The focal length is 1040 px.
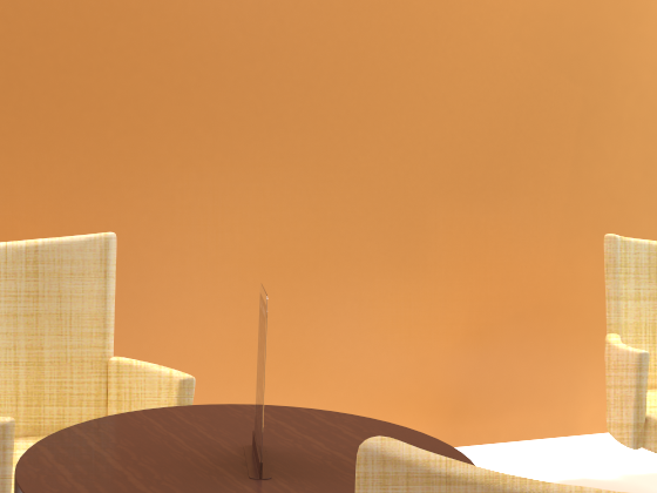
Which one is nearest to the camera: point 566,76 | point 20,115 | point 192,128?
point 20,115

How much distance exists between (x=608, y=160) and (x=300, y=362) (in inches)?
61.8

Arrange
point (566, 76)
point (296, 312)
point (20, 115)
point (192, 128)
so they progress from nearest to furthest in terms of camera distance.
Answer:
point (20, 115), point (192, 128), point (296, 312), point (566, 76)

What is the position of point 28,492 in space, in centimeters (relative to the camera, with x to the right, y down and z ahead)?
(-51, 42, 176)

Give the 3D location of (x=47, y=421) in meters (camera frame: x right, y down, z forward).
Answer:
(-0.77, 0.48, 2.83)

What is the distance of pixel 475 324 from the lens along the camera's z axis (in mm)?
4151

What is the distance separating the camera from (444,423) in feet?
13.6

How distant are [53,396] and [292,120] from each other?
4.52 feet

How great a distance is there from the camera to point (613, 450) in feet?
15.1

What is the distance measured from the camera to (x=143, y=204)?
11.5ft

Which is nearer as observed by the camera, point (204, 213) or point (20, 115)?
point (20, 115)

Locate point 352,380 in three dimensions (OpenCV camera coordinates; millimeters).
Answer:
(91, 508, 3935)

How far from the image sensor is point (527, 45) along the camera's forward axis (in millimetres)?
4107

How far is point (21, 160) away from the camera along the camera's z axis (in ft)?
10.9

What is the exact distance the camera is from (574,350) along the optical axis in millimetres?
4380

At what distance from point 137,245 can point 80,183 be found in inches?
11.3

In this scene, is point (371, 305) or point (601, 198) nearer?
point (371, 305)

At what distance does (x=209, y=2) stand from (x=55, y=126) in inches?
26.5

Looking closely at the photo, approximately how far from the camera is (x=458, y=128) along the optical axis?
401 centimetres

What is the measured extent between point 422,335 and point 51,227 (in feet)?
4.90

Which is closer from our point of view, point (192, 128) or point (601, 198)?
point (192, 128)

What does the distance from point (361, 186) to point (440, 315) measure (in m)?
0.62

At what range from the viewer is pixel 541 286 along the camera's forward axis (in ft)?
14.0
